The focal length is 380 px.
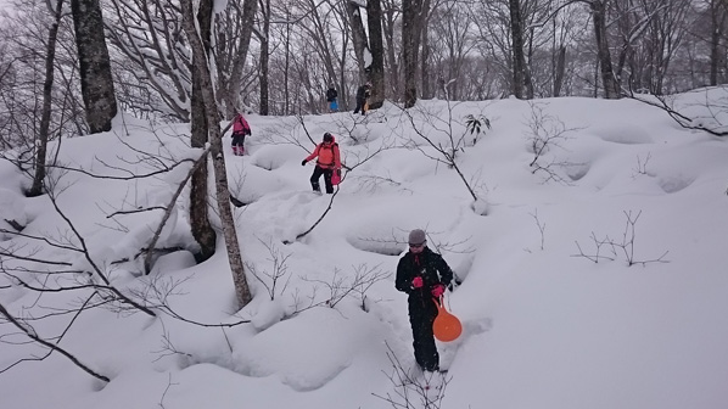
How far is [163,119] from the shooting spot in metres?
16.6

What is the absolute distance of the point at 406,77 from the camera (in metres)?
10.7

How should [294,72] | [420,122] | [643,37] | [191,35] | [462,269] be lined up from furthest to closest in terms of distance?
[294,72] → [643,37] → [420,122] → [462,269] → [191,35]

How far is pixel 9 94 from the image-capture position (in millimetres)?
10753

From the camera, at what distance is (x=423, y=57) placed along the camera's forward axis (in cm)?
1704

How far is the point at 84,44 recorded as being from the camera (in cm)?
796

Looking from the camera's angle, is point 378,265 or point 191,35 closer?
point 191,35

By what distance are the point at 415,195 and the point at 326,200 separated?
66.0 inches

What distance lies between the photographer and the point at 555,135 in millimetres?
6887

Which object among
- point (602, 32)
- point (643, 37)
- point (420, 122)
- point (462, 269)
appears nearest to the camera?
point (462, 269)

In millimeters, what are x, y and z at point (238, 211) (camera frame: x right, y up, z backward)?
(-2120, -112, -6387)

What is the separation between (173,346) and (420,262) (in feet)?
9.63

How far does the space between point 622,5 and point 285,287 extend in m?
19.2

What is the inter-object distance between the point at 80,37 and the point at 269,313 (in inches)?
301

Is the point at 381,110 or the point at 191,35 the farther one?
the point at 381,110

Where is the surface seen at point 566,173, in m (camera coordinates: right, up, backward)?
(3.42, 0.52, -6.37)

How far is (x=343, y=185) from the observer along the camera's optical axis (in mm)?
7479

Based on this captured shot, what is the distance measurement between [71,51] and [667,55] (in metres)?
23.4

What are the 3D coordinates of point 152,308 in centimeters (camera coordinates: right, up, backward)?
(-269, -132, -485)

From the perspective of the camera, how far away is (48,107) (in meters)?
6.95

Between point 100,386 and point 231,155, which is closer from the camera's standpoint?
point 100,386

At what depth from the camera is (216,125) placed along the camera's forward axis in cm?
400

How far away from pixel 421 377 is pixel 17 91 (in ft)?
52.1
